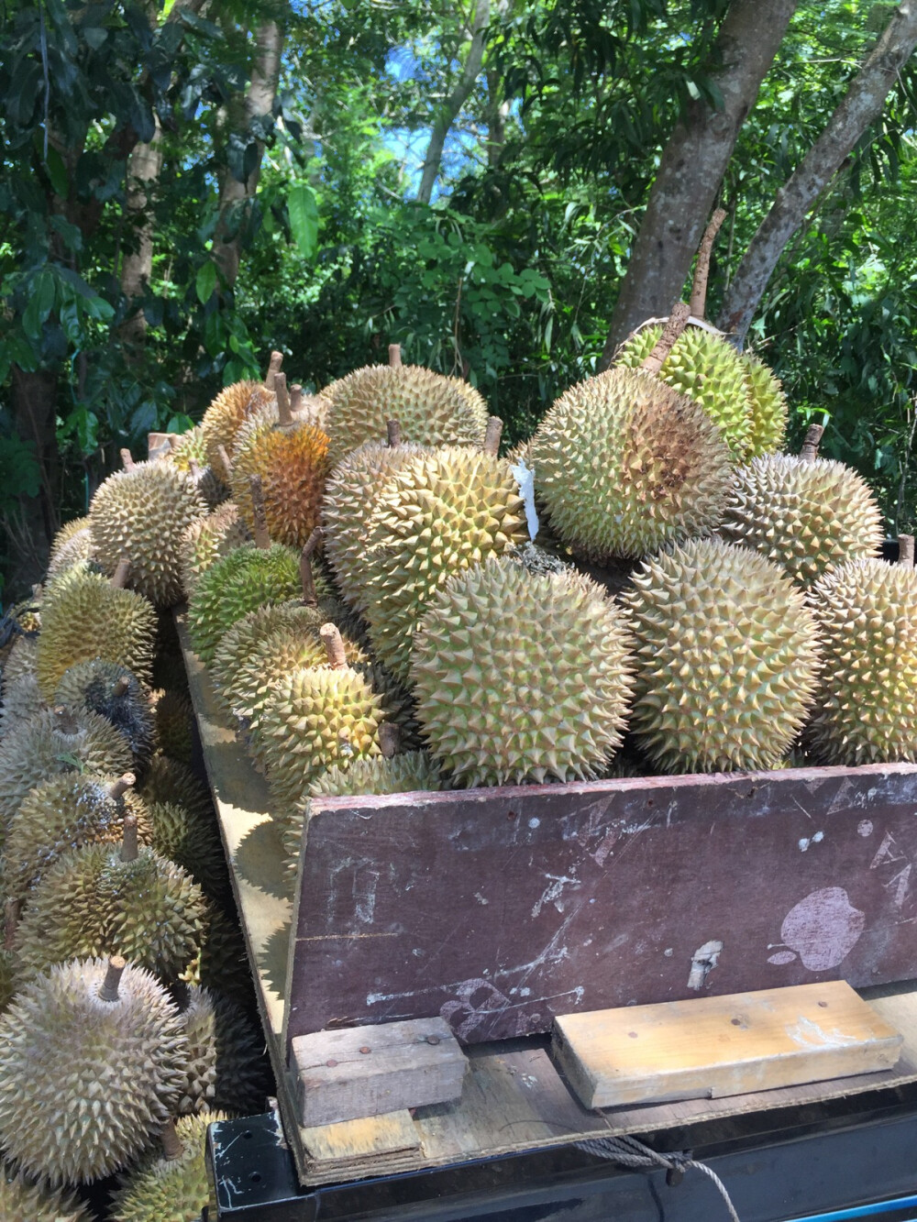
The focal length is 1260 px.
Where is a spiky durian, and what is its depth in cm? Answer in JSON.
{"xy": [721, 659], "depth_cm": 112.4}
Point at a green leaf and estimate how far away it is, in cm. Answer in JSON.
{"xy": [303, 217], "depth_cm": 287.6}
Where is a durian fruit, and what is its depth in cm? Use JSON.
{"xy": [629, 463], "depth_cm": 124.9}
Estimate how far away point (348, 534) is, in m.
1.372
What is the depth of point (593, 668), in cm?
110.5
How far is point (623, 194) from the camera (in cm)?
395.2
